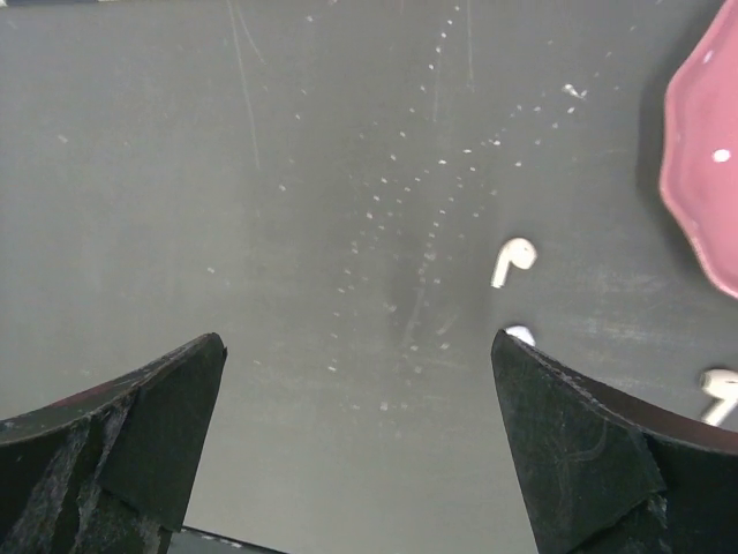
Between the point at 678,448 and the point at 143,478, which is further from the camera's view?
the point at 143,478

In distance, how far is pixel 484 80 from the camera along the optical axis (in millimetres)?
265

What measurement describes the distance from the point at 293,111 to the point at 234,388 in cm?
19.4

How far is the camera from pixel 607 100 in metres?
0.248

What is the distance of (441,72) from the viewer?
27.2 cm

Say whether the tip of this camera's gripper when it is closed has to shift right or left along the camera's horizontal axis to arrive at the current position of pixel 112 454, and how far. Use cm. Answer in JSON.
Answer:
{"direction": "left", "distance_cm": 4.4}

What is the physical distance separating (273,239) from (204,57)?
0.140 m

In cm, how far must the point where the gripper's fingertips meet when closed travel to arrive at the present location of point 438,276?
13.8

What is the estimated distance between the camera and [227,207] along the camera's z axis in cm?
31.5

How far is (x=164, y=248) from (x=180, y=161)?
6.5cm

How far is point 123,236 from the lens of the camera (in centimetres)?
34.0

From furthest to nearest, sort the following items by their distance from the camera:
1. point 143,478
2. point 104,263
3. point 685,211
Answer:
point 104,263 > point 685,211 > point 143,478

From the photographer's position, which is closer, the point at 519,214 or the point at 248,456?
the point at 519,214

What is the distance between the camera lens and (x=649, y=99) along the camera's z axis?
242 millimetres

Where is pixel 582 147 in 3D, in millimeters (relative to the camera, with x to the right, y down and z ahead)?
(120, -75, 252)

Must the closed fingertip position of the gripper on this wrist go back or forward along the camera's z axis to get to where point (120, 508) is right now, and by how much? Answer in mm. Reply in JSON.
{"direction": "back", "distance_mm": 63}

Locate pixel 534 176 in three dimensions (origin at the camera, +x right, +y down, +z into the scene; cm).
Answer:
(9.6, -6.0, 26.0)

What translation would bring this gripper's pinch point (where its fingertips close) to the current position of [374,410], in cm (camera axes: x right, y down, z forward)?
(0.7, 6.3, 14.2)

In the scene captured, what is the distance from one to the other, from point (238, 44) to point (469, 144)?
175 mm

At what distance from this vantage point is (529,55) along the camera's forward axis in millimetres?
258

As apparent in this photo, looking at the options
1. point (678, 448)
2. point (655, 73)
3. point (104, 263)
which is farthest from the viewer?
point (104, 263)

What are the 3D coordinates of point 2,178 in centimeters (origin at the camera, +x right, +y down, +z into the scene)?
(-30.4, -8.5, 37.1)

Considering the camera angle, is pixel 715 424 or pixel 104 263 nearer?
pixel 715 424

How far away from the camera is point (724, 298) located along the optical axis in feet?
0.774

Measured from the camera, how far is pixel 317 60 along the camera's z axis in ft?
0.962

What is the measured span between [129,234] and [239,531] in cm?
23.2

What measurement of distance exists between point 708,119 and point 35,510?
297 millimetres
